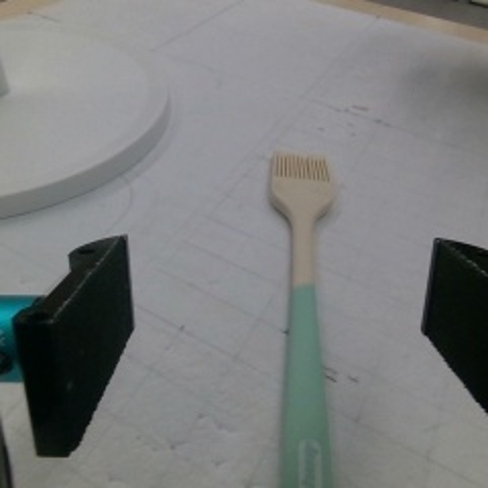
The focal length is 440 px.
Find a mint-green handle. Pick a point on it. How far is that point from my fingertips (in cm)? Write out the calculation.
Where the fingertips would meet: at (273, 273), depth ≈ 11.4 cm
Mint-green handle: at (306, 462), depth ≈ 13.8 cm
Ahead = object depth - fingertip depth = 13.8 - 11.4 = 2.4 cm
Right of the fingertips ≈ 1.2 cm
Down from the fingertips ≈ 6.1 cm
Distance = √(ahead² + right² + down²) = √(2.4² + 1.2² + 6.1²) = 6.7 cm
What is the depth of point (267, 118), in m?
0.285
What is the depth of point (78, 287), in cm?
7.8
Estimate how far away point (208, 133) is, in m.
0.268
